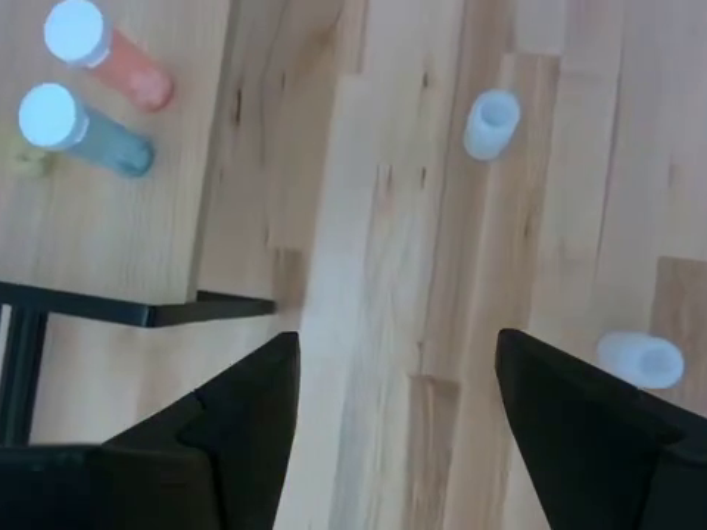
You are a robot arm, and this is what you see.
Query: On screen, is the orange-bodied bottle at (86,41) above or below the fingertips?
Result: above
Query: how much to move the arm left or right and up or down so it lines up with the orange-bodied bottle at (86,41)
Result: left: 4.7 in, up: 3.0 in
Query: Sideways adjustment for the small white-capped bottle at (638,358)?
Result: right: 6.7 in
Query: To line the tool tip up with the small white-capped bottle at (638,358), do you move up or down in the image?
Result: down
